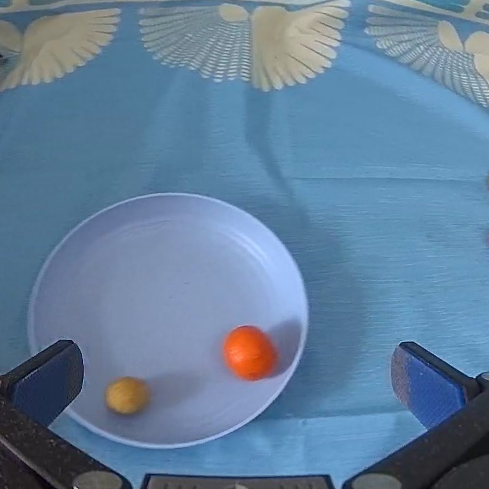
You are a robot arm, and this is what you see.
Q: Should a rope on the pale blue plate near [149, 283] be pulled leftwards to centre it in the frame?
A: no
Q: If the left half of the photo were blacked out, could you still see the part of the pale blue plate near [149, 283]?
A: no
